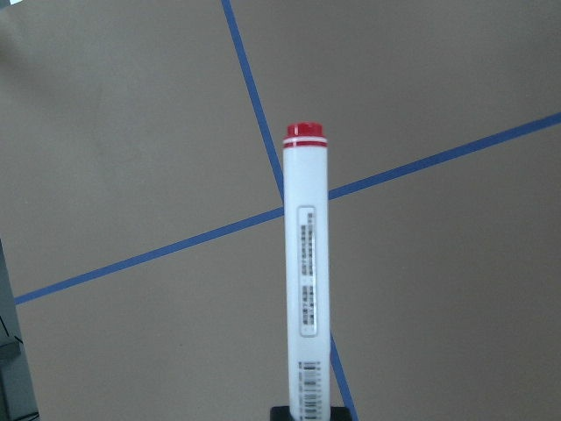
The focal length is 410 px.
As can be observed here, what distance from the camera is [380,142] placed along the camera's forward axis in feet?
1.443

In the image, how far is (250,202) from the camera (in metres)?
0.474

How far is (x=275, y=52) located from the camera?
1.547ft

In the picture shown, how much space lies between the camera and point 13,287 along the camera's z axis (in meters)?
0.550

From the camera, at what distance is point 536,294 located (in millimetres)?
397

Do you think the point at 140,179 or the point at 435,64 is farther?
the point at 140,179

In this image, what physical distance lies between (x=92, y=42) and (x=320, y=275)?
0.541 m

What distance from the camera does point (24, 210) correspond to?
552mm

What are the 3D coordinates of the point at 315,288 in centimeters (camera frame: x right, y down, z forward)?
(1.1, 2.4, 12.7)

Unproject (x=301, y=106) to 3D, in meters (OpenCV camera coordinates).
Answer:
(0.024, -0.120, 0.462)

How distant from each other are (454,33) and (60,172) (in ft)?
1.662

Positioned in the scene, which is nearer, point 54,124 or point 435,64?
point 435,64

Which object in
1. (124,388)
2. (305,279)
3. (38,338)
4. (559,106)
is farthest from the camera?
(38,338)

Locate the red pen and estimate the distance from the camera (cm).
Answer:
(305,290), 12.8 cm

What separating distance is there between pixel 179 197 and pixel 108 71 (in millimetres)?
195

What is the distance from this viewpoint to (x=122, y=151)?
0.518m

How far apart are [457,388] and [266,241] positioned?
25.0 centimetres

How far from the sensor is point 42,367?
0.536m
